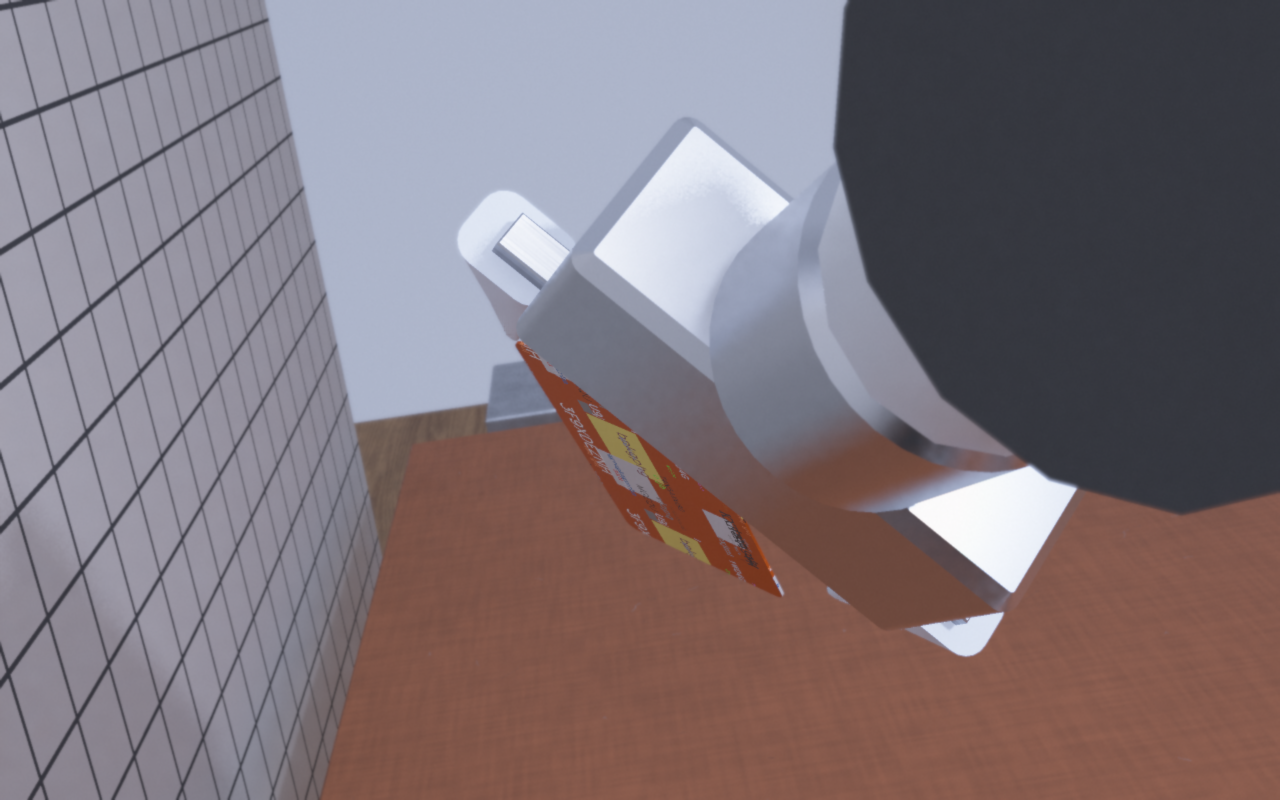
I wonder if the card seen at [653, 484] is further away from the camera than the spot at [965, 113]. Yep
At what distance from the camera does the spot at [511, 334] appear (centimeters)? Its depth is about 35.0 centimetres.
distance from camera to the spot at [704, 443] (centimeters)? 28.6 centimetres.
